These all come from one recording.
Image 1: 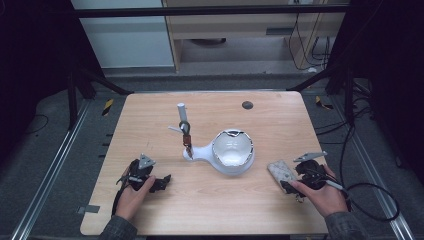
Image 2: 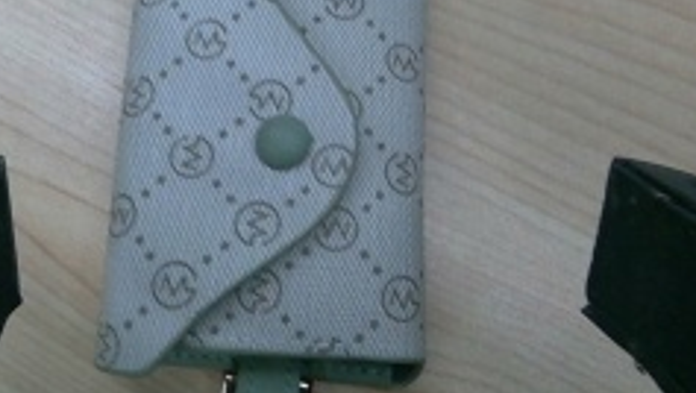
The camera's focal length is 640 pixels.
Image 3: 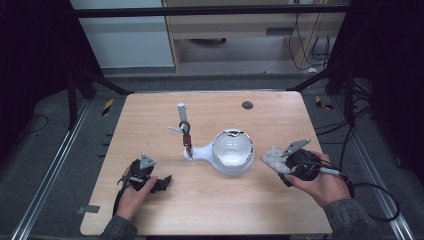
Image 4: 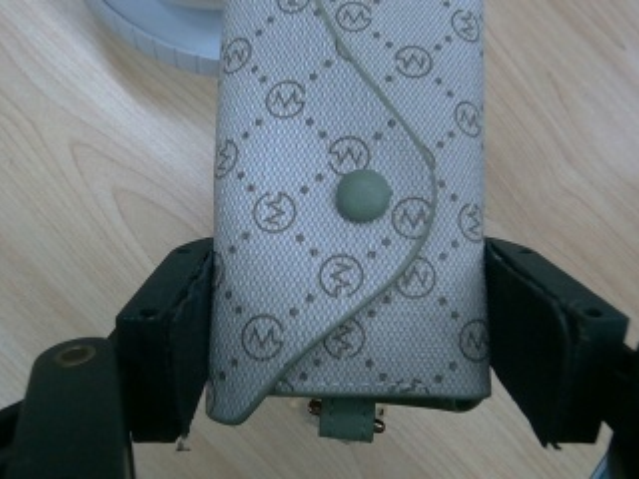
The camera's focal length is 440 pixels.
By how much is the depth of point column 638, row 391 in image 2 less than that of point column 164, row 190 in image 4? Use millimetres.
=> 48 mm.
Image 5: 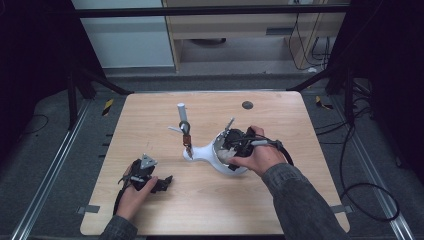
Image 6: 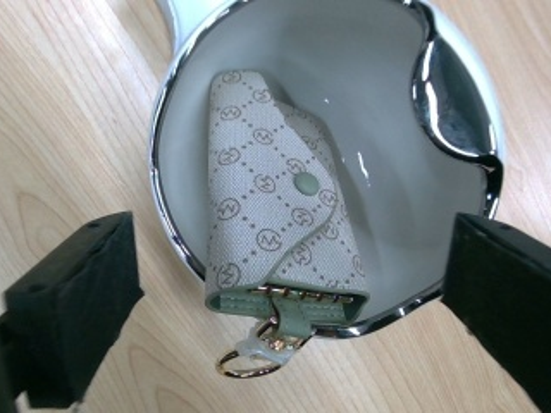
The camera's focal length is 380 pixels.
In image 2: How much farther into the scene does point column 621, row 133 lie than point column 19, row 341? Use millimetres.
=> About 30 mm.
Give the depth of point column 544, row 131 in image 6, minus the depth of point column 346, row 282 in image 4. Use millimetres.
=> 210 mm.
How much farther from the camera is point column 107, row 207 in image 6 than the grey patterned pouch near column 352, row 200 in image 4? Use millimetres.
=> 114 mm.
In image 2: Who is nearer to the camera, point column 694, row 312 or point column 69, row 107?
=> Point column 694, row 312.
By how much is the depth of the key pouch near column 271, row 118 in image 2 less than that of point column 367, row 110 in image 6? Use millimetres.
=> 53 mm.
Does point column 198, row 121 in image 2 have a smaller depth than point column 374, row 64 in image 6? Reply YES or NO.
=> YES.
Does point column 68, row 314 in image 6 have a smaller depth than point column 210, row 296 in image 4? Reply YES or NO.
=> YES.
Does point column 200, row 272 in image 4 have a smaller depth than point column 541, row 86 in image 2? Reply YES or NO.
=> YES.
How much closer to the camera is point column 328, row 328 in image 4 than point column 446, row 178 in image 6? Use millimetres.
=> 71 mm.
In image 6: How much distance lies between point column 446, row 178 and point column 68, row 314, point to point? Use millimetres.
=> About 138 mm.
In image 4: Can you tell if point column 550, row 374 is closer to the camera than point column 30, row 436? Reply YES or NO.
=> NO.
